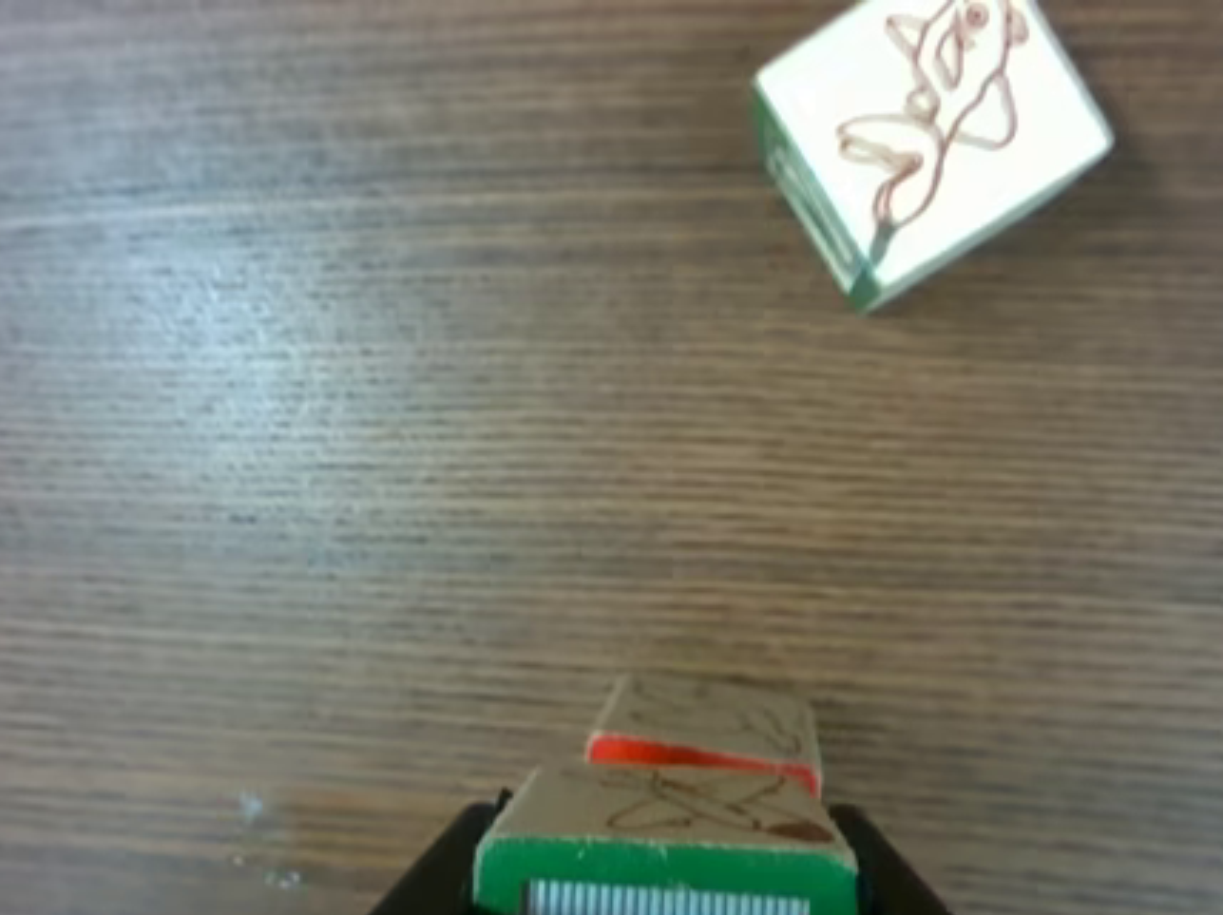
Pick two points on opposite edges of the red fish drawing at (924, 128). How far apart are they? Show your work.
Actual size ~ 1.9 cm
Edges: (848, 122), (1013, 137)
Apparent size = sqrt((1013 - 848)**2 + (137 - 122)**2) = 166 px
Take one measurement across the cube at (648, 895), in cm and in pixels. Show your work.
Actual size ~ 3.1 cm
Edges: (474, 895), (856, 895)
Apparent size = 856 - 474 = 382 px
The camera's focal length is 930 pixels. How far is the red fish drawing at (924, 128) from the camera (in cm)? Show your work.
Distance from the camera = focal length * actual size / apparent size = 930 * 1.9 / 166 = 10.6 cm
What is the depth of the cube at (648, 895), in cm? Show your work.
Distance from the camera = focal length * actual size / apparent size = 930 * 3.1 / 382 = 7.5 cm
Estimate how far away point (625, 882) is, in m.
0.077
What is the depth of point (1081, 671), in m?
0.140
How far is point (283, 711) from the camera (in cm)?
15.6
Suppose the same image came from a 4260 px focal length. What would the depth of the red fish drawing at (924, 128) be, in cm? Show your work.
Distance from the camera = focal length * actual size / apparent size = 4260 * 1.9 / 166 = 48.8 cm
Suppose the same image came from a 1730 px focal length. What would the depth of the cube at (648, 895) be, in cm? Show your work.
Distance from the camera = focal length * actual size / apparent size = 1730 * 3.1 / 382 = 14.0 cm
